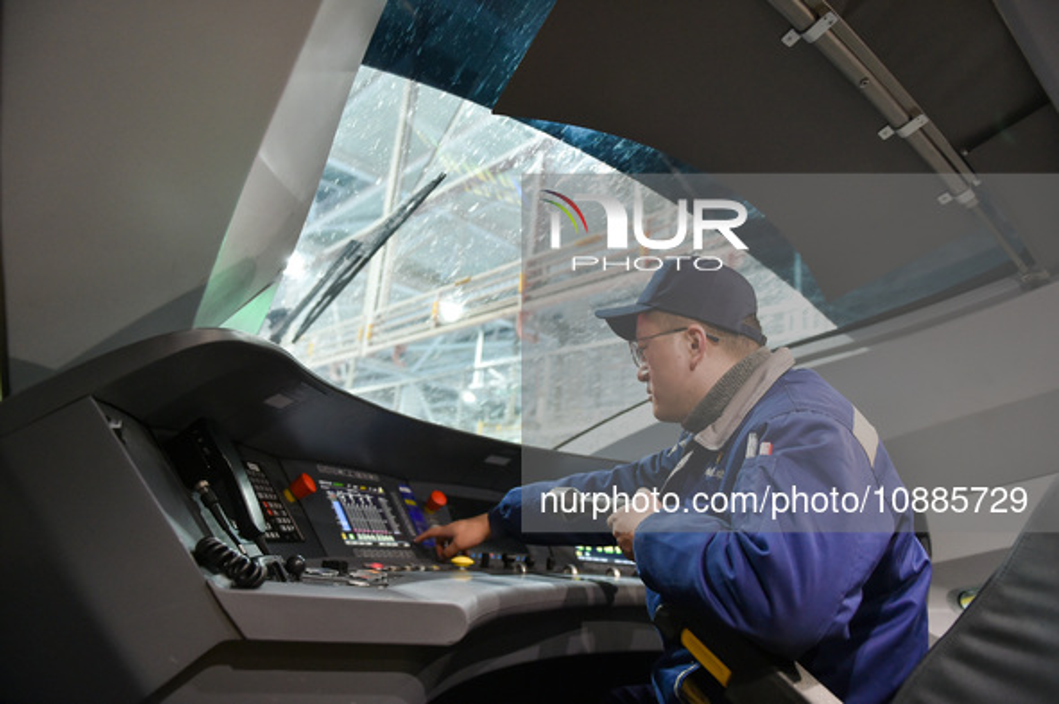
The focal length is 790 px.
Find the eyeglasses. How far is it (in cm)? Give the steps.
Location: (642, 348)
Edge pixels: (629, 350), (719, 337)
Size in the image = sqrt((719 - 629)^2 + (350 - 337)^2) = 91 px
Real size: about 15.6 cm
Depth = focal length * real size / size in the image = 790 * 15.6 / 91 = 135.4 cm
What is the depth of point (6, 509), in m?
0.751
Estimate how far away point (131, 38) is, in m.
0.998
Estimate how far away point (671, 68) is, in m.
1.512
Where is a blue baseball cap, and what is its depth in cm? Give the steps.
Location: (692, 298)
Edge pixels: (595, 312), (757, 296)
Size in the image = sqrt((757 - 595)^2 + (312 - 296)^2) = 163 px
Real size: about 26.9 cm
Depth = focal length * real size / size in the image = 790 * 26.9 / 163 = 130.4 cm
